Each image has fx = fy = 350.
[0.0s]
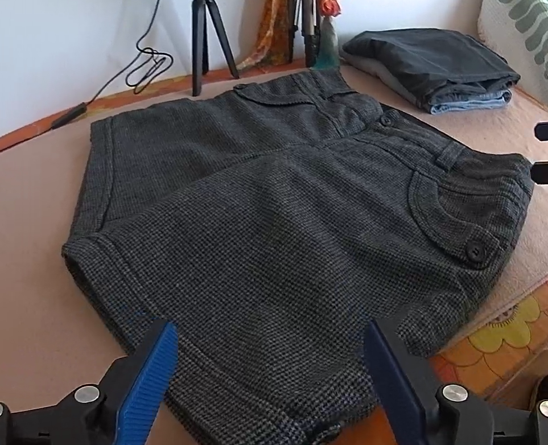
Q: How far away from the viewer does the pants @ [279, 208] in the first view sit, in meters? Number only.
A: 0.267
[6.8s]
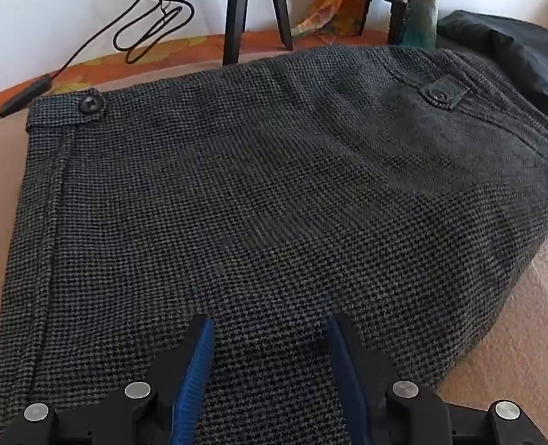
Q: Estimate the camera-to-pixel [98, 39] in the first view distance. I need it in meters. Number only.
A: 0.496
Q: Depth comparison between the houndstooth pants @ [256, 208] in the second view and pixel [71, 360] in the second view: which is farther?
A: houndstooth pants @ [256, 208] in the second view
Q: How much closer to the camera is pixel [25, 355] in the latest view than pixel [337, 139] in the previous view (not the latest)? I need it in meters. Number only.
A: 0.250
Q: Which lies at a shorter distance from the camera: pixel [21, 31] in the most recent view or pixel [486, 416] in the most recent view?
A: pixel [486, 416] in the most recent view
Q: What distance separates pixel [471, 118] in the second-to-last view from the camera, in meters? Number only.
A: 0.470
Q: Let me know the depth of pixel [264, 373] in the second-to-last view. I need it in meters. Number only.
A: 0.178
